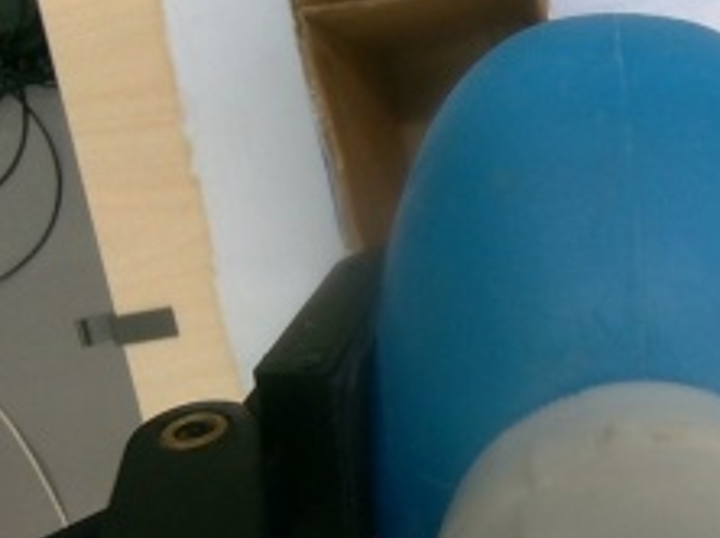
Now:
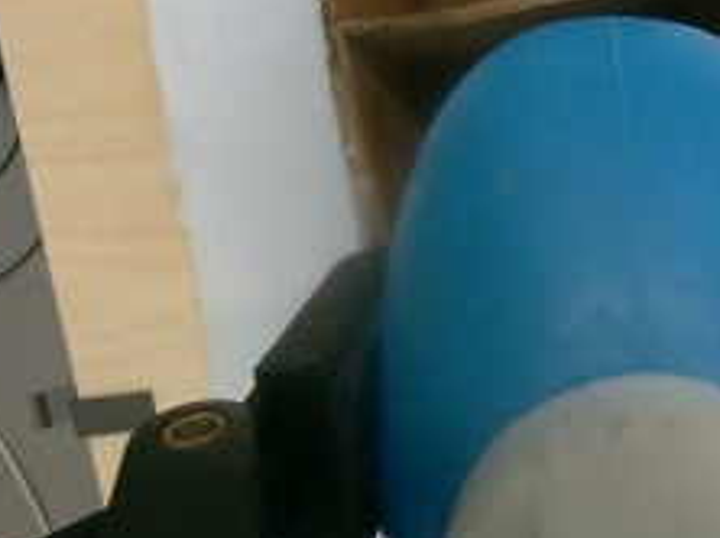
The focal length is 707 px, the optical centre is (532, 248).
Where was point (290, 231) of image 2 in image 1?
[275, 176]
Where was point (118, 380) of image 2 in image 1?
[147, 299]
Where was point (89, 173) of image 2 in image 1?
[120, 141]
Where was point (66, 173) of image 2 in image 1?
[102, 142]
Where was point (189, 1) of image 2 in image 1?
[194, 8]
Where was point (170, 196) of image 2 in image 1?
[183, 156]
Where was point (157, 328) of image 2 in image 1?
[175, 258]
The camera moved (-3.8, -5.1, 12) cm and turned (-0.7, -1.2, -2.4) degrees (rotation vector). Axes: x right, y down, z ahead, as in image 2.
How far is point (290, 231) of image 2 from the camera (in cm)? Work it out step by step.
Match in image 1: (275, 176)
Lens distortion: small
Without the rotation = (275, 176) rotated by (0.7, 1.2, 2.4) degrees = (295, 157)
Shift in y = 157 - 231 = -74 px
Pixels from centre = 157 - 248 = -91 px
Depth = (focal length · move down - pixels from centre · move ahead) / shift = (707 · (-5.1) - (-91) · 12) / (-74) = (-3605.7 - (-1092)) / (-74) = -2513.7 / (-74) = 34.0 cm
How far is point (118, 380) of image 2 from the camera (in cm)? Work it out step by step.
Match in image 1: (147, 299)
Lens distortion: small
Without the rotation = (147, 299) rotated by (0.7, 1.2, 2.4) degrees = (165, 274)
Shift in y = 274 - 380 = -106 px
Pixels from centre = 274 - 248 = 26 px
Depth = (focal length · move down - pixels from centre · move ahead) / shift = (707 · (-5.1) - 26 · 12) / (-106) = (-3605.7 - 312) / (-106) = -3917.7 / (-106) = 37.0 cm
